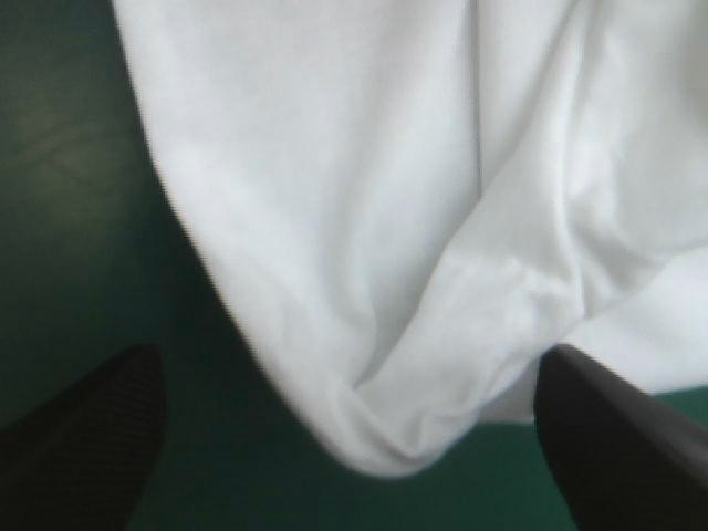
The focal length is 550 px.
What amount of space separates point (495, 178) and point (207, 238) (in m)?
0.066

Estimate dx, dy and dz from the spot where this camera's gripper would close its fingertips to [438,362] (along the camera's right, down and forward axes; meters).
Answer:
(0.020, -0.002, 0.009)

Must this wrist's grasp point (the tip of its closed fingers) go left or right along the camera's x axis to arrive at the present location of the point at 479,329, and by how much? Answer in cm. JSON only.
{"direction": "right", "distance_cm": 2.9}

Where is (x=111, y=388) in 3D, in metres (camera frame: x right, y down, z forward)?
(-0.041, 0.026, 0.096)

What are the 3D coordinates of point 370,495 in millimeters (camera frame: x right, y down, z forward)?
(6, 71, 153)

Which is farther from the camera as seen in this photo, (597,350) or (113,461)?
(597,350)

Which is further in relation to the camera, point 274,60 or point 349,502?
point 349,502

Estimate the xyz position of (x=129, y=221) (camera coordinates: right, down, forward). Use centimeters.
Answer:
(-4.9, -0.4, 12.2)

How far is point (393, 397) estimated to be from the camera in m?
0.131

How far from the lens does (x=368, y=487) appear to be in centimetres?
15.2

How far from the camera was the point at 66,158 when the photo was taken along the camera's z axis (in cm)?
11.6

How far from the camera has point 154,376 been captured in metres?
0.114

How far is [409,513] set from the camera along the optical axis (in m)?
0.157

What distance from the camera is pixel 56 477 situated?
0.260 feet

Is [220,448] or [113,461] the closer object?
[113,461]

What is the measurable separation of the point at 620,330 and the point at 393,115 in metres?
0.079

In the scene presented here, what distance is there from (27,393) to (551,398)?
4.78 inches

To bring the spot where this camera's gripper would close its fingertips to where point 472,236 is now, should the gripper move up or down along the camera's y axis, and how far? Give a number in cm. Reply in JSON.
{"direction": "up", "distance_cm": 3.2}

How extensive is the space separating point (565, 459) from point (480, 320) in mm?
34

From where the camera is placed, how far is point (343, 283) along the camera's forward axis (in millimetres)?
131

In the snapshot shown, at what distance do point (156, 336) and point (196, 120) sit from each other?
2.09 inches

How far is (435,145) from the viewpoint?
0.402 ft

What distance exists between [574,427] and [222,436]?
86mm

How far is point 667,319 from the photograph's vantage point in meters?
0.138

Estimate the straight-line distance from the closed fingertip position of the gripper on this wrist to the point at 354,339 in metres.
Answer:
0.016
